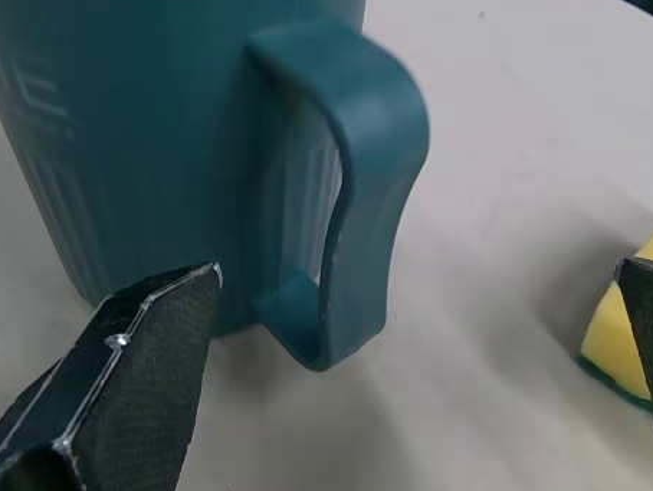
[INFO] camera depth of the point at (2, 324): 13.4 cm
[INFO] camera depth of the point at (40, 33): 8.3 cm
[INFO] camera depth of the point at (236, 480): 11.4 cm
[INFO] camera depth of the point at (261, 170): 10.4 cm
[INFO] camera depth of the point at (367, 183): 8.3 cm
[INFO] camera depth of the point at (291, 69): 8.2 cm
